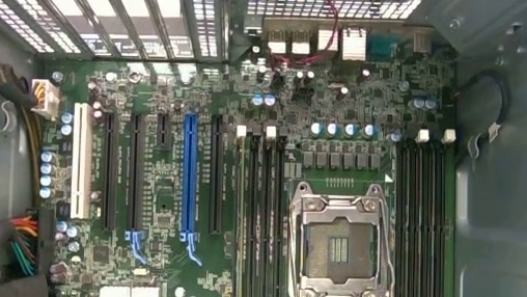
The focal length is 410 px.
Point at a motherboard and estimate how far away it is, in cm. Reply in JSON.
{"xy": [248, 205], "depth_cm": 31.5}
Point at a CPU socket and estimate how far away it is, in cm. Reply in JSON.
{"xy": [340, 267], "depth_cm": 31.3}
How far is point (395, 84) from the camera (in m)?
0.321
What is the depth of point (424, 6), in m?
0.264
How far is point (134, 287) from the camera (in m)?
0.313
